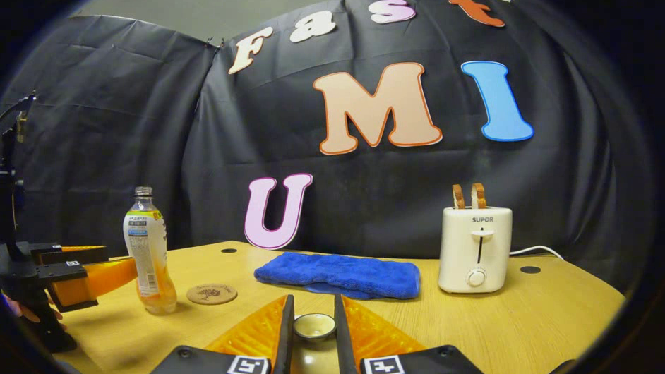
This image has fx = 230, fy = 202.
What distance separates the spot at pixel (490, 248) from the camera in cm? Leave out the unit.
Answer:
29.2
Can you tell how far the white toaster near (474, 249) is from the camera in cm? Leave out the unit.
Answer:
30.9
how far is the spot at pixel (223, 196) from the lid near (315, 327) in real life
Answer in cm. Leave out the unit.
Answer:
99.5
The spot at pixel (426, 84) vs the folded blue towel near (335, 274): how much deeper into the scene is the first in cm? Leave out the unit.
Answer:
19.7
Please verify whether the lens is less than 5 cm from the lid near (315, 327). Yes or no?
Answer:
No
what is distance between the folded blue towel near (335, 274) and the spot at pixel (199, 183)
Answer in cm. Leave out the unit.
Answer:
98.8
